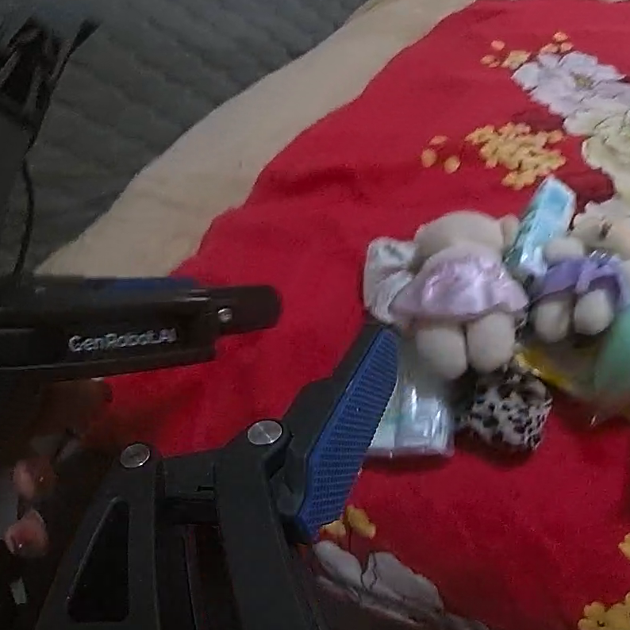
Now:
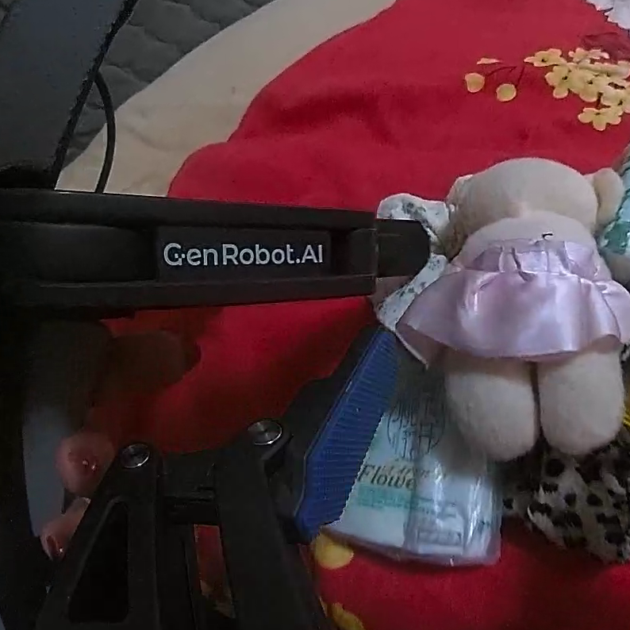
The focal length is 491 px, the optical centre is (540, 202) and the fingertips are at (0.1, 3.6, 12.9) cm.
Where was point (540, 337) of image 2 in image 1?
[464, 305]
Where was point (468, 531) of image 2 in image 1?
[432, 429]
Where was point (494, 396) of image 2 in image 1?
[442, 341]
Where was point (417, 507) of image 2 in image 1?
[401, 420]
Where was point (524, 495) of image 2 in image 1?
[467, 412]
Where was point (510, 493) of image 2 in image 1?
[459, 413]
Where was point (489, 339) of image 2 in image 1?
[437, 309]
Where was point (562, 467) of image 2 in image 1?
[487, 389]
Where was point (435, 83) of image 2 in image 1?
[399, 159]
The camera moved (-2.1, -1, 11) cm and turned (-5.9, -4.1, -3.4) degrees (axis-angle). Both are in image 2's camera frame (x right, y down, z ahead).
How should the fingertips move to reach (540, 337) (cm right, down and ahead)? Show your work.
Same point in image 1: (464, 305)
Lens distortion: small
Without the rotation = (464, 305) rotated by (5.9, 4.1, 3.4) degrees = (496, 249)
Shift in y = 249 - 337 = -88 px
Pixels from centre = 249 - 202 = 47 px
Depth = (focal length * move down - pixels from centre * move ahead) / shift = (491 * (-1) - 47 * 11) / (-88) = (-491 - 517) / (-88) = -1008 / (-88) = 11.5 cm
Right of the camera = (x - centre x) * depth / focal length = (540 - 540) * 11.5 / 491 = 0.0 cm
Down from the camera = (y - centre y) * depth / focal length = (337 - 202) * 11.5 / 491 = 3.2 cm
From the fingertips = (right, down, depth) - fingertips = (0.0, 3.2, 11.5) - (0.1, 3.6, 12.9) = (-0.1, -0.4, -1.4) cm
Would the fingertips close on that exact spot? yes
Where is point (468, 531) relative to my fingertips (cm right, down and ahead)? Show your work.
Same point in image 1: (432, 429)
Lens distortion: too large to triangulate
Depth by eye ~ 11.6 cm
Right of the camera ~ -2.0 cm
Down from the camera ~ 9.4 cm
From the fingertips = (right, down, depth) - fingertips = (-2.0, 9.4, 11.6) - (0.1, 3.6, 12.9) = (-2.1, 5.8, -1.3) cm
Would the fingertips close on that exact spot? no
